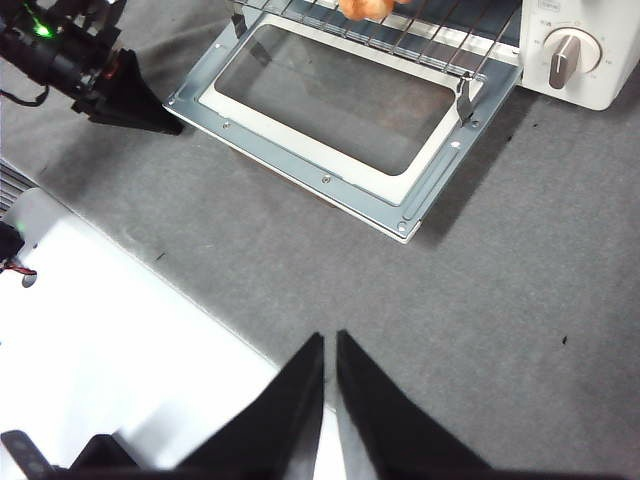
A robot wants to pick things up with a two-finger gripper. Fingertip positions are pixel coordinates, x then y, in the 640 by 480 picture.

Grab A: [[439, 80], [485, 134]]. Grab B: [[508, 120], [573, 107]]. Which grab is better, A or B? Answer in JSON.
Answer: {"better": "A", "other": "misses"}

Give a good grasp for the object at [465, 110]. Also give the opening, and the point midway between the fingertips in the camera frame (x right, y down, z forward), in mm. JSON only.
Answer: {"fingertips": [[443, 107], [487, 103]], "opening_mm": 33, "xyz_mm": [105, -103, 348]}

